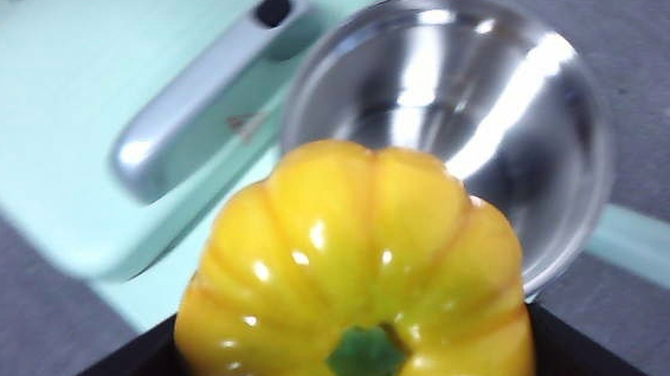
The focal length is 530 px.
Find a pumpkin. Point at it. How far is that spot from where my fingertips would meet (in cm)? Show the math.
Where the fingertips would meet: pixel (360, 325), depth ≈ 12.3 cm
Pumpkin: pixel (353, 317), depth ≈ 10.6 cm
Forward = object depth - fingertip depth = 10.6 - 12.3 = -1.7 cm
Right of the fingertips ≈ -0.2 cm
Down from the fingertips ≈ -0.6 cm
Distance = √(forward² + right² + down²) = √((-1.7)² + (-0.2)² + (-0.6)²) = 1.8 cm
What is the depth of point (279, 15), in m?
0.28
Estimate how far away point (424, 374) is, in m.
0.11
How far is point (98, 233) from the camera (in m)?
0.28
